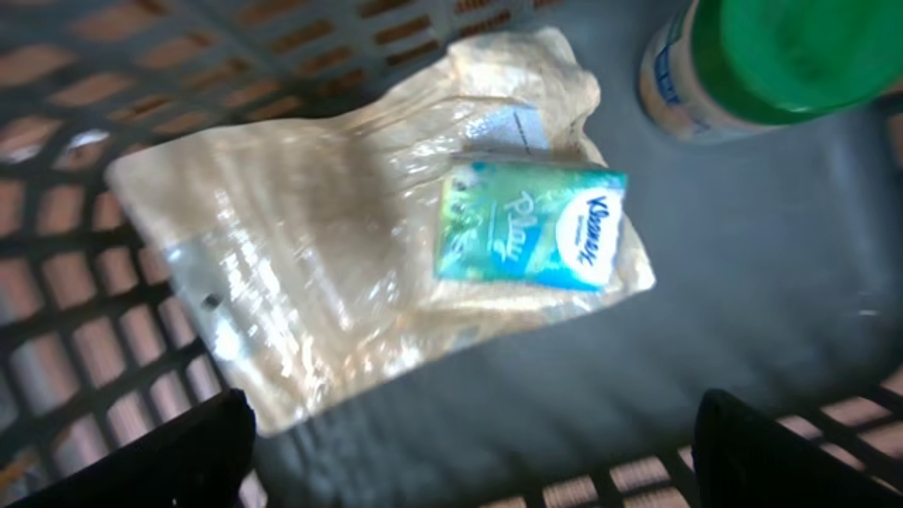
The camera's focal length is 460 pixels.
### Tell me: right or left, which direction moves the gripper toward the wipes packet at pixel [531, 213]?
right

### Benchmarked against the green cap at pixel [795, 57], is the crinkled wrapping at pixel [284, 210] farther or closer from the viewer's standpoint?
farther

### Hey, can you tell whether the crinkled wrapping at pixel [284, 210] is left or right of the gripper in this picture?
left

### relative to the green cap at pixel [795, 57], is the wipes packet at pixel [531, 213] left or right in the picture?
left

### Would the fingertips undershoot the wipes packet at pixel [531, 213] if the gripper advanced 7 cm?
yep

